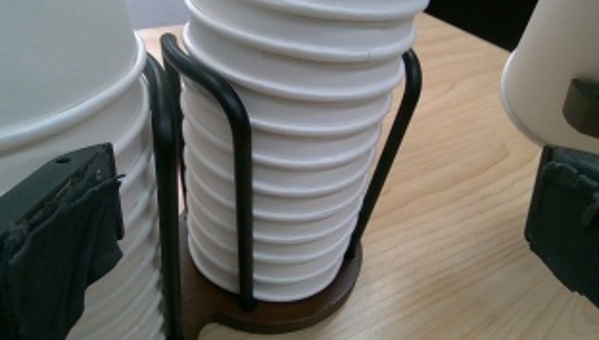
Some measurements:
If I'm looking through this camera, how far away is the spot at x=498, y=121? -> Roughly 15.6 inches from the viewpoint.
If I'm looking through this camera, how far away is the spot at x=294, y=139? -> Roughly 5.7 inches from the viewpoint.
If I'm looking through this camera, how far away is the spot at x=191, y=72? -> Roughly 5.4 inches from the viewpoint.
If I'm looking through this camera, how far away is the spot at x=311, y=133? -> Roughly 5.6 inches from the viewpoint.
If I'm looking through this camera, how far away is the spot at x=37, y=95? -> Roughly 3.3 inches from the viewpoint.
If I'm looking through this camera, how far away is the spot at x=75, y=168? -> Roughly 2.9 inches from the viewpoint.
